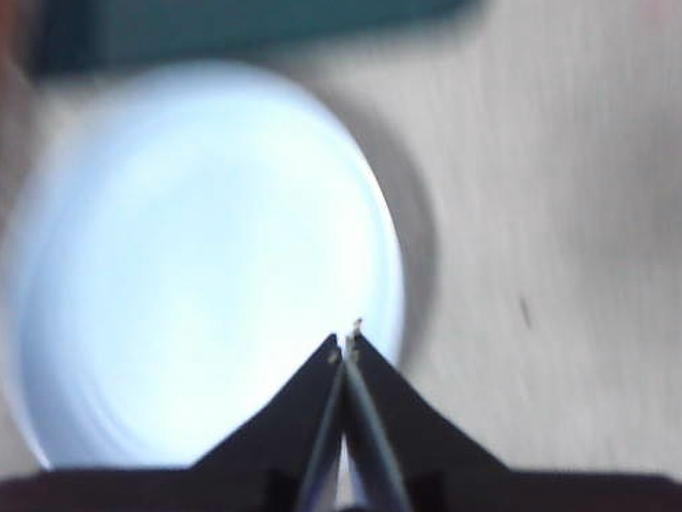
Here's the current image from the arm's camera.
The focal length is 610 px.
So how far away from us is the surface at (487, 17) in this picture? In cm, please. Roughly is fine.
26
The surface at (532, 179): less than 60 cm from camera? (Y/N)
Y.
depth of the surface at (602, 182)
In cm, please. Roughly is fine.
23
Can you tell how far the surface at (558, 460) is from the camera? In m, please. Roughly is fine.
0.22
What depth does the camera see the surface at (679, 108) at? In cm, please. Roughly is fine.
22
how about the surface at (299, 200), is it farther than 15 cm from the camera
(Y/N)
Y.
